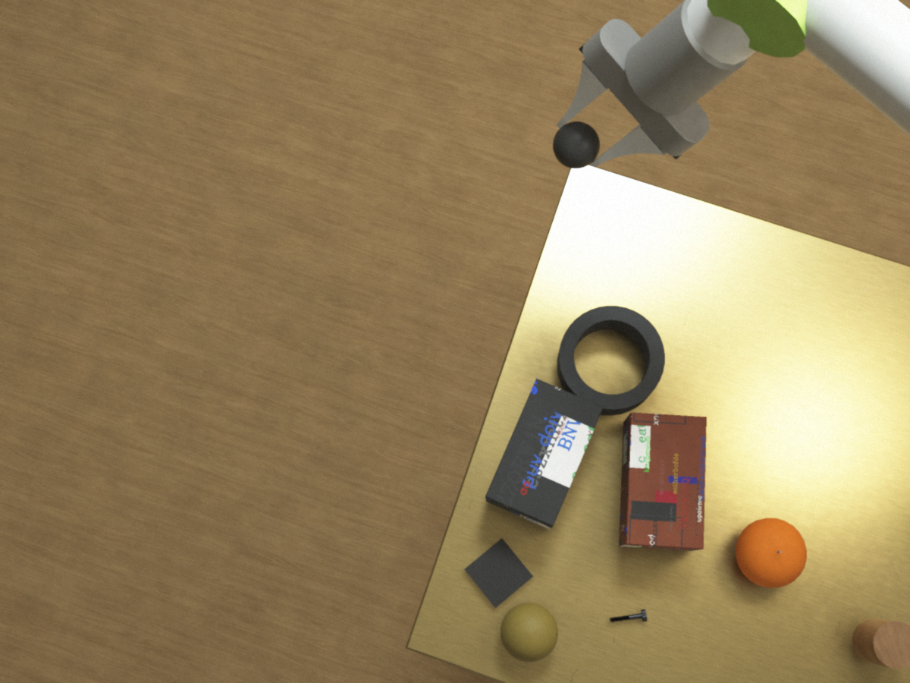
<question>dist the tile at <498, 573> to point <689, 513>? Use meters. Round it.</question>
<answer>0.2 m</answer>
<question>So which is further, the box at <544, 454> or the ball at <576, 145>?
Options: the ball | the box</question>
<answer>the box</answer>
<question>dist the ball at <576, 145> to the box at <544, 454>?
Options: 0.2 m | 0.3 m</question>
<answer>0.3 m</answer>
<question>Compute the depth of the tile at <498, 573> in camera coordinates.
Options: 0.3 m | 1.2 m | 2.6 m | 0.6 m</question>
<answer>1.2 m</answer>
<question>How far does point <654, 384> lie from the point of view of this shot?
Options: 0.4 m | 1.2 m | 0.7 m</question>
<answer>1.2 m</answer>
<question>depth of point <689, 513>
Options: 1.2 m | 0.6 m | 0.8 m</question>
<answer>1.2 m</answer>
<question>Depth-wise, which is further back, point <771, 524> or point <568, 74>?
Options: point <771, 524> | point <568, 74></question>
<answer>point <568, 74></answer>
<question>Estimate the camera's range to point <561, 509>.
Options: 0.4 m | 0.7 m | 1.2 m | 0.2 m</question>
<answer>1.2 m</answer>
